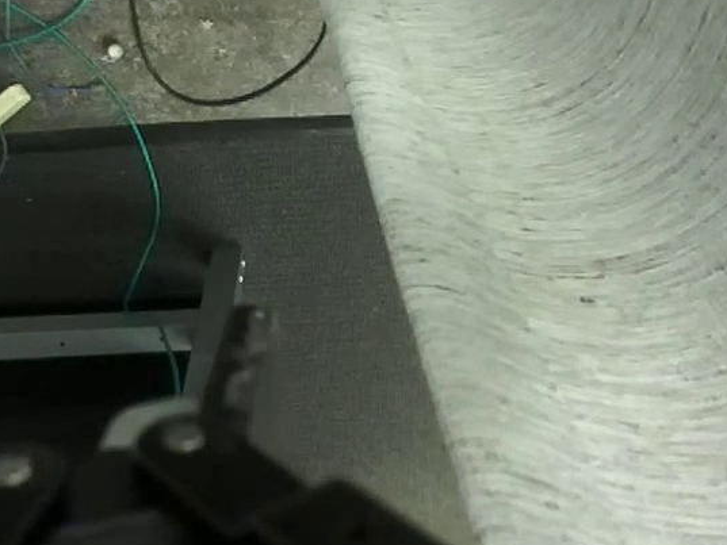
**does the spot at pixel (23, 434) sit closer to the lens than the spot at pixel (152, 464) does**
no

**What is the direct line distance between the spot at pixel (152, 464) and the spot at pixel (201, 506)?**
10 millimetres

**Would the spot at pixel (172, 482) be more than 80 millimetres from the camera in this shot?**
yes

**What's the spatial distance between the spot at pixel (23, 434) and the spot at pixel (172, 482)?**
1446 millimetres

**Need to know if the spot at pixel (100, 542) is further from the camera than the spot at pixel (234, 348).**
no

